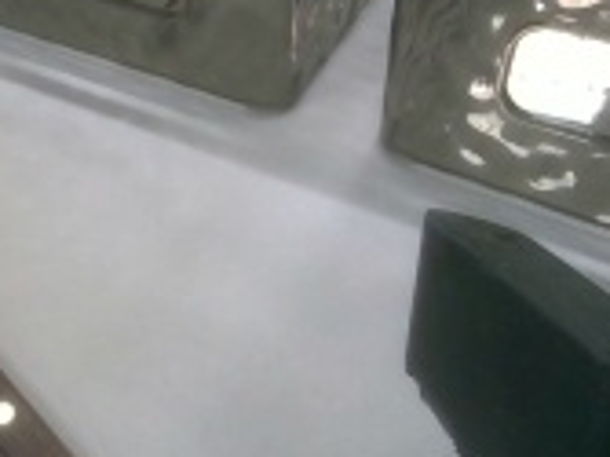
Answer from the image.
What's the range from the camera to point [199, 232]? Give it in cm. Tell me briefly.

The range from the camera to point [199, 232] is 24.3 cm.

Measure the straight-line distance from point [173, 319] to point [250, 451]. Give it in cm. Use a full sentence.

A straight line from point [173, 319] to point [250, 451] would be 4.4 cm long.

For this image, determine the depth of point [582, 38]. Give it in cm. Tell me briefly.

The camera's distance to point [582, 38] comes out to 20.8 cm.

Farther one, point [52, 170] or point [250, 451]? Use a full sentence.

Measured from the camera, the farther of point [52, 170] and point [250, 451] is point [52, 170].

